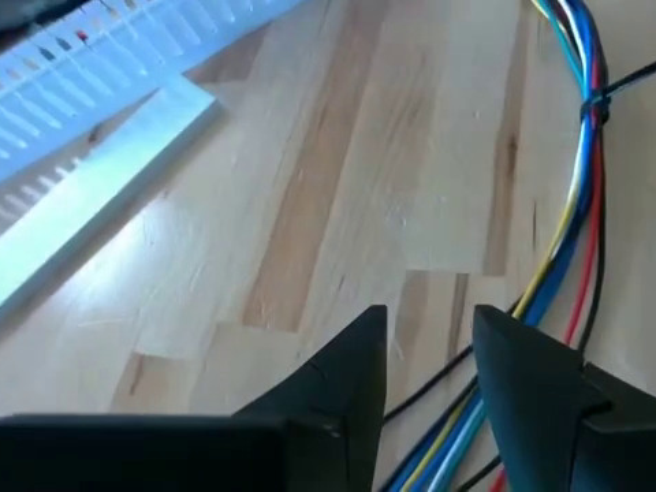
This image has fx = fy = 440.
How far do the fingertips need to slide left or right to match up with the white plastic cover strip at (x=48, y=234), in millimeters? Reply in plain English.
The lateral move that lines the hand up with the white plastic cover strip at (x=48, y=234) is 215 mm left.

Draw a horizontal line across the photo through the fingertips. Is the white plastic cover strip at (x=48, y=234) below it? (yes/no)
No.

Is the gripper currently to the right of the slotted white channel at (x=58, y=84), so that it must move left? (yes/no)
yes

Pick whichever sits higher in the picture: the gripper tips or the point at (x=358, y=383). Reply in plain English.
In the picture, the gripper tips appear higher than the point at (x=358, y=383).

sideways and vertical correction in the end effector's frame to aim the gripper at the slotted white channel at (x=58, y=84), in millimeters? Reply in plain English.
Aligning the claw with the slotted white channel at (x=58, y=84) in the gripper's own frame takes 225 mm left and 60 mm up.

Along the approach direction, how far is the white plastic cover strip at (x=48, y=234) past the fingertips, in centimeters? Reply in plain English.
For the fingertips to be even with the white plastic cover strip at (x=48, y=234), the arm must advance 15.4 cm.

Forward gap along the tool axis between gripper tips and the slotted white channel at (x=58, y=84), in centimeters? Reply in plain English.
The approach depth from the fingertips to the slotted white channel at (x=58, y=84) is about 20.7 cm.

